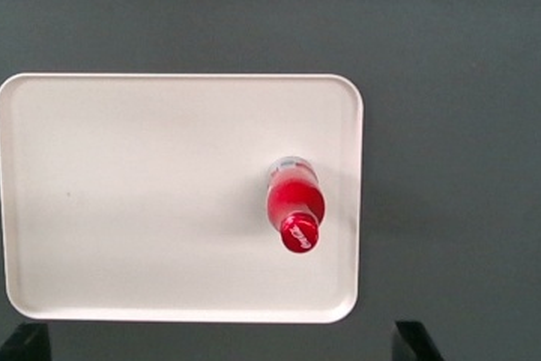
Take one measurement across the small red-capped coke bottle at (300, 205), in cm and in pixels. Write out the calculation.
Actual size ≈ 4.5 cm
Opposite edges: (268, 205), (323, 205)
Size in pixels = 323 - 268 = 55 px
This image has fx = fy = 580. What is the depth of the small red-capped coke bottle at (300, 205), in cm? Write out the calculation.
Distance = focal length · actual size / size in pixels = 580 · 4.5 / 55 = 47.5 cm
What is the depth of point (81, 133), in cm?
61.0
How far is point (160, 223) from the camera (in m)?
0.621
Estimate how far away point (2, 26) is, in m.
0.597
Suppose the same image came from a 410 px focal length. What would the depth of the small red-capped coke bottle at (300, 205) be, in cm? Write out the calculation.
Distance = focal length · actual size / size in pixels = 410 · 4.5 / 55 = 33.5 cm
